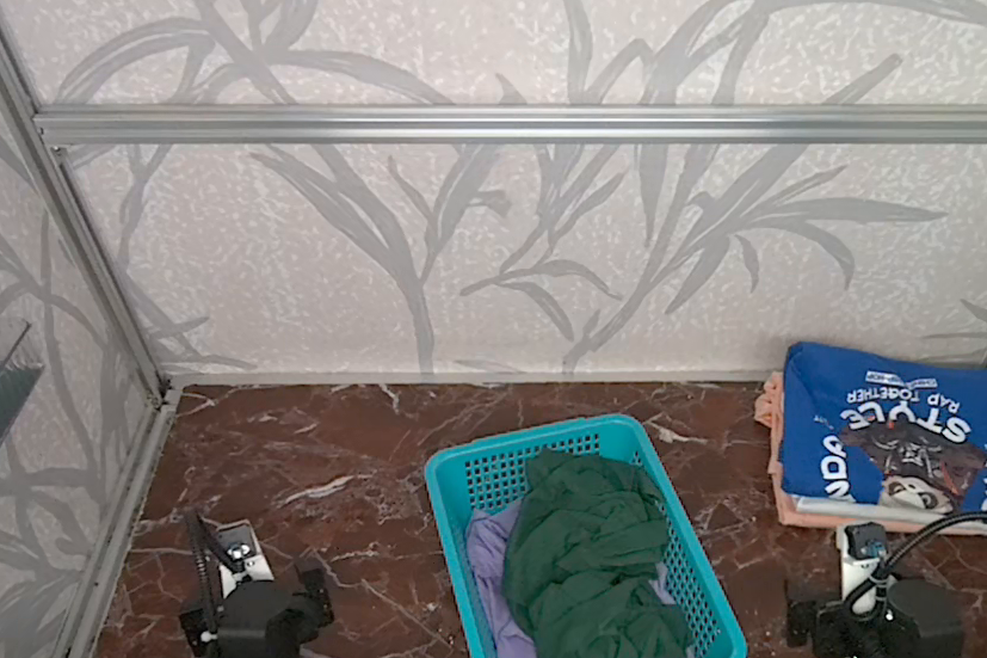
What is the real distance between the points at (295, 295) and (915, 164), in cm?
79.6
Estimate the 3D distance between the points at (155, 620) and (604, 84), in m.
0.783
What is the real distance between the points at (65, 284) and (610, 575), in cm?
75.1
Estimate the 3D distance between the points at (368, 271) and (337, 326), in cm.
11.1
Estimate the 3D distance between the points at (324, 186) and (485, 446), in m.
0.365
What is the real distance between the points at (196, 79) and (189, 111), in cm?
3.6
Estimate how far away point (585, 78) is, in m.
0.959
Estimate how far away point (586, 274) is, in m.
1.156
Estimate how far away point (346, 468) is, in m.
1.146
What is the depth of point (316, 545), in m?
1.062
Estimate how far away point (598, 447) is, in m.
1.068
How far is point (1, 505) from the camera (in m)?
0.947
